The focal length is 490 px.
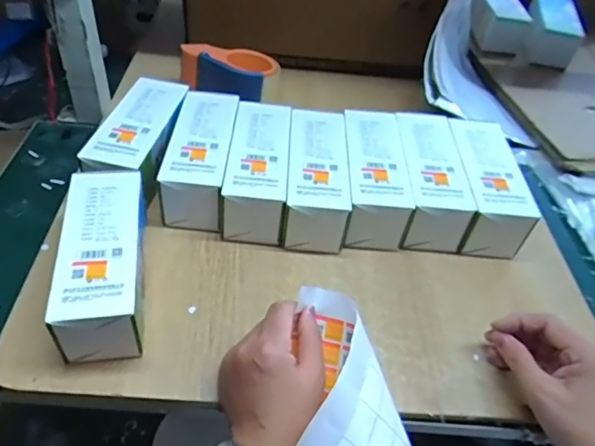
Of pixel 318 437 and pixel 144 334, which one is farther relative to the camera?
pixel 144 334

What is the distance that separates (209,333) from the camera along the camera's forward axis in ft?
1.53

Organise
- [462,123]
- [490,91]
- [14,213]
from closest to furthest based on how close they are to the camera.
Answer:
[14,213]
[462,123]
[490,91]

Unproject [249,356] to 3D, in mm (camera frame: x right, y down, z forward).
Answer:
(-38, 104, 378)

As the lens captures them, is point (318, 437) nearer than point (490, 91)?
Yes

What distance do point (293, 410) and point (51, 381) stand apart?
0.708 feet

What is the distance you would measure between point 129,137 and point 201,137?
82 mm

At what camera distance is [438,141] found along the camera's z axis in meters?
0.61

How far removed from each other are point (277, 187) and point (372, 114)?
0.649 ft

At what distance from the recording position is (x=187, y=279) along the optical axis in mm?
509

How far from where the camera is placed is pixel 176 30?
1.00 m

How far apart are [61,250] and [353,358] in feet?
0.89

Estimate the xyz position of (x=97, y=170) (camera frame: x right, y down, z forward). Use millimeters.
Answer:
(-215, -57, 516)

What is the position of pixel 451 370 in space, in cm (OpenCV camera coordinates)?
(14.8, 14.2, 47.4)

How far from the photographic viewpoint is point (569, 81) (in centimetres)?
93.6

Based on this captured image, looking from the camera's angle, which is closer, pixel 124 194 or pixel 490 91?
pixel 124 194

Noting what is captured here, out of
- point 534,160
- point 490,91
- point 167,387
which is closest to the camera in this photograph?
point 167,387

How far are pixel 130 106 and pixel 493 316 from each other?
0.48 m

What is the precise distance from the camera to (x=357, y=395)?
14.46 inches

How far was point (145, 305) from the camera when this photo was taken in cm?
47.5

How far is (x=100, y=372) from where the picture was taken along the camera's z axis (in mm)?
426

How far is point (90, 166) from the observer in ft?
1.70

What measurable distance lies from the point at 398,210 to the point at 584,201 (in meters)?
0.34
